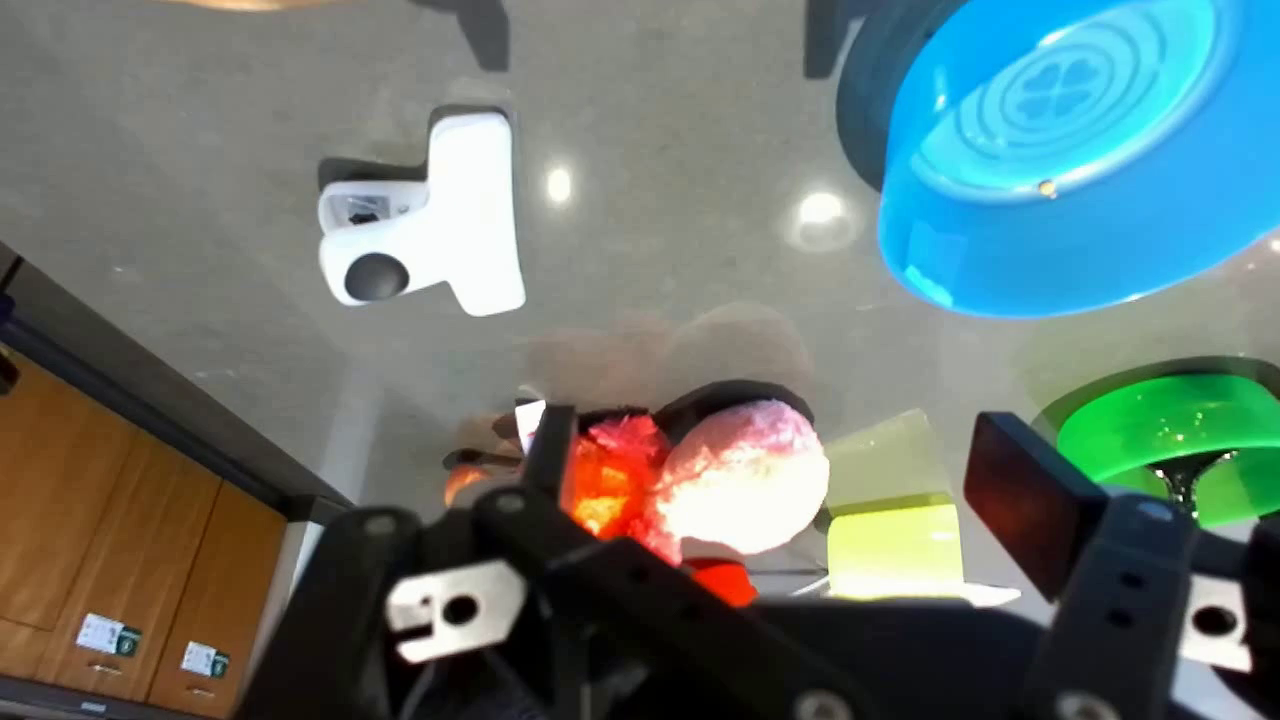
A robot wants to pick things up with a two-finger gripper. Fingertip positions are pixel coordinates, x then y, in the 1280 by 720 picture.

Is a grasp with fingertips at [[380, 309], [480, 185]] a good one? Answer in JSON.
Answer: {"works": false, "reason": "slips"}

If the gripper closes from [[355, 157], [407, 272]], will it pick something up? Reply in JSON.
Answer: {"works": true}

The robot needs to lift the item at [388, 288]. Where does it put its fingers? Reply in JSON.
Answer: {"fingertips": [[380, 162], [470, 323]]}

